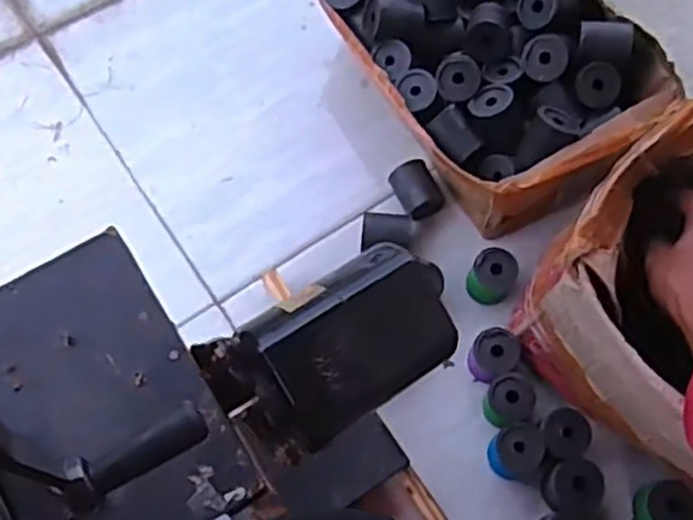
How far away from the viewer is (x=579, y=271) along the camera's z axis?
54.8 centimetres

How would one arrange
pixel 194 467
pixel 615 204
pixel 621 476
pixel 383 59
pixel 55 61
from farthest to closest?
pixel 55 61
pixel 383 59
pixel 621 476
pixel 615 204
pixel 194 467

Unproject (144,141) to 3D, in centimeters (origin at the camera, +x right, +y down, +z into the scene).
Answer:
(-22.0, -13.0, 85.5)

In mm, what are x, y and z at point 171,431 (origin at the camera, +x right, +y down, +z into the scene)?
(-65, 64, 292)

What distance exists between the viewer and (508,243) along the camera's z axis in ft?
2.611

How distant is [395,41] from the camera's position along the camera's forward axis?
773 millimetres

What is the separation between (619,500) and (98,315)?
533 millimetres

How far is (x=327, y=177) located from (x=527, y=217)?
0.218 m

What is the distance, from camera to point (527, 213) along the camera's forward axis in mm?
781

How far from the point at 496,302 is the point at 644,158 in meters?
0.233

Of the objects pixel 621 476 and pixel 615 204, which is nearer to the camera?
pixel 615 204

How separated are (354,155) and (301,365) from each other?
1.801 feet

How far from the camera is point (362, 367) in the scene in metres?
0.350

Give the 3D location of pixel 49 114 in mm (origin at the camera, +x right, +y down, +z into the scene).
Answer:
(-328, -160, 870)

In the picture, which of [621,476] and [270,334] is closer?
[270,334]

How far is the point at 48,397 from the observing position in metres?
0.357

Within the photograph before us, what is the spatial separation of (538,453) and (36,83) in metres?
0.669

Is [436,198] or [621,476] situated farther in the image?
[436,198]

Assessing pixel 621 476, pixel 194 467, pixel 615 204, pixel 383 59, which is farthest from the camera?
pixel 383 59

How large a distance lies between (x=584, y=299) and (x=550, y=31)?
31.3cm

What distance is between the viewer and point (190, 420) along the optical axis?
29.5 centimetres

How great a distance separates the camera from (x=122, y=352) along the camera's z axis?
36.3 cm

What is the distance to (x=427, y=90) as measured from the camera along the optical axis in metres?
0.761
